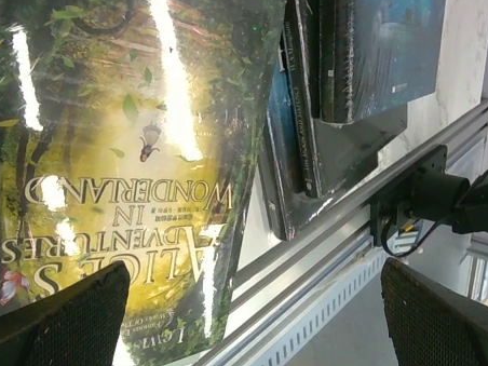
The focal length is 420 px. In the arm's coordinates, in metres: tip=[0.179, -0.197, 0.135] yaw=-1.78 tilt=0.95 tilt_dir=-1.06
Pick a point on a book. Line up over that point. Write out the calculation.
Book: at (114, 121)
Spot straight below the gripper: (132, 218)
Offset right in the image ≈ -0.005 m
Offset up in the image ≈ 0.046 m
Image right, in the arm's axes = (cos(yaw), sin(yaw)) = (cos(-1.78), sin(-1.78)) = (-0.208, -0.978)
Image up, in the arm's axes = (-sin(yaw), cos(yaw)) = (0.978, -0.208)
Move = offset right × image right + offset up × image up = -0.005 × (-0.208, -0.978) + 0.046 × (0.978, -0.208) = (0.046, -0.005) m
Target = tip + move = (0.179, -0.197) + (0.046, -0.005) = (0.225, -0.202) m
Distance to move = √(0.046² + (-0.005)²) = 0.046 m
Lined up before moving (within 0.02 m)? 0.046 ≥ 0.02, so no
